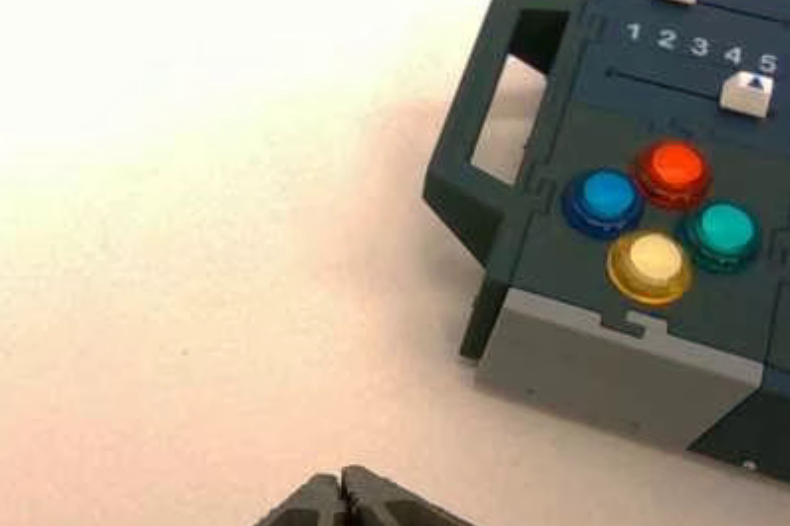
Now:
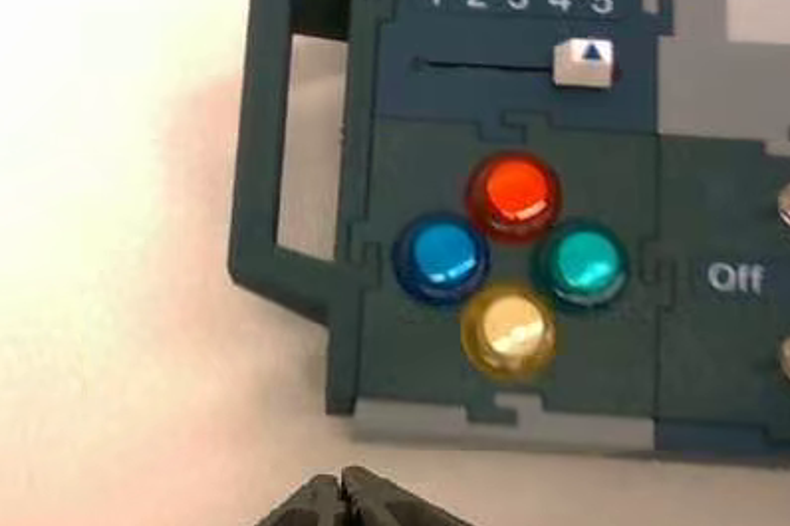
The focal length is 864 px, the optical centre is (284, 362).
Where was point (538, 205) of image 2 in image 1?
[692, 183]
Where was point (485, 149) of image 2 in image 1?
[654, 138]
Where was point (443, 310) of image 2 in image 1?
[597, 238]
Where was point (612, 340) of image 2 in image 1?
[736, 296]
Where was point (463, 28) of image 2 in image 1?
[652, 58]
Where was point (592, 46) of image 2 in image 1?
[756, 79]
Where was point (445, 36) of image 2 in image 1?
[636, 60]
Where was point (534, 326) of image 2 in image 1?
[673, 265]
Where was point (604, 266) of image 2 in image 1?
[739, 239]
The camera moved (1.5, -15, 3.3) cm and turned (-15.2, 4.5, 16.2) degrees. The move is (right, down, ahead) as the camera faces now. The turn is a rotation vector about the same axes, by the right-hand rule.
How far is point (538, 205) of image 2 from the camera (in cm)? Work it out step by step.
Same point in image 1: (692, 183)
Lens distortion: small
With the camera's turn undone = (692, 183) rotated by (15.2, -4.5, -16.2) degrees = (549, -174)
Shift in y = -174 - 205 = -379 px
Pixels from centre = -174 - 362 = -536 px
Depth = (focal length · move down - pixels from centre · move ahead) / shift = (864 · (-15) - (-536) · 3.3) / (-379) = (-12960 - (-1768.8)) / (-379) = -11191.2 / (-379) = 29.5 cm
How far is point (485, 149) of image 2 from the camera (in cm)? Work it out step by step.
Same point in image 1: (654, 138)
Lens distortion: small
With the camera's turn undone = (654, 138) rotated by (15.2, -4.5, -16.2) degrees = (500, -217)
Shift in y = -217 - 149 = -366 px
Pixels from centre = -217 - 362 = -579 px
Depth = (focal length · move down - pixels from centre · move ahead) / shift = (864 · (-15) - (-579) · 3.3) / (-366) = (-12960 - (-1910.7)) / (-366) = -11049.3 / (-366) = 30.2 cm
